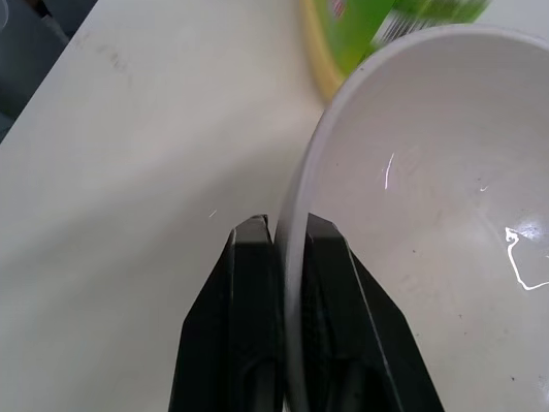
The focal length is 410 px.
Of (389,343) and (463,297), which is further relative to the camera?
(463,297)

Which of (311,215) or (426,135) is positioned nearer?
(311,215)

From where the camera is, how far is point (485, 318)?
0.477 ft

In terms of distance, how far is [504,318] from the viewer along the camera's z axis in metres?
0.15

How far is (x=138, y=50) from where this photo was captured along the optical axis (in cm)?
22.9

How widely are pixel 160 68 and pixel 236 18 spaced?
0.201 feet

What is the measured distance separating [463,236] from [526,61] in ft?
0.20

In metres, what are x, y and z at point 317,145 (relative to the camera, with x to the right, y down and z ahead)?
(0.008, -0.012, 0.077)

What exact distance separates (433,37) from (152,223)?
0.15 meters

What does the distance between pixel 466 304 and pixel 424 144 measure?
0.06 m

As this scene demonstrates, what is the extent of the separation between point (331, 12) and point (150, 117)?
4.36 inches

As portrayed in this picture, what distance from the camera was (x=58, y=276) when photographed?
185 mm

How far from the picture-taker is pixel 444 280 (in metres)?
0.14

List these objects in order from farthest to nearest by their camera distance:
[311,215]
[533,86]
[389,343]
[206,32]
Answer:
[206,32] > [533,86] > [311,215] > [389,343]

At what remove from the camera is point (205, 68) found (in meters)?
0.23

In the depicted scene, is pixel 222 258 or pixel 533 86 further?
pixel 533 86

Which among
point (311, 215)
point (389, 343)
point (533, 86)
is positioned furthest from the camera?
point (533, 86)

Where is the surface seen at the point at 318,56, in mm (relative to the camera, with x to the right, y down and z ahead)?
(26, -88, 237)

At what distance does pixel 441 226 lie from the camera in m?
0.15

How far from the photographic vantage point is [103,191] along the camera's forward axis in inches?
7.91

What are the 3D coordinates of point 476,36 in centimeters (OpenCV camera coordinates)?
(4.9, -4.1, 9.9)

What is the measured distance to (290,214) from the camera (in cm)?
7.4

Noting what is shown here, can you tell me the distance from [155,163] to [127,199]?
0.94 inches
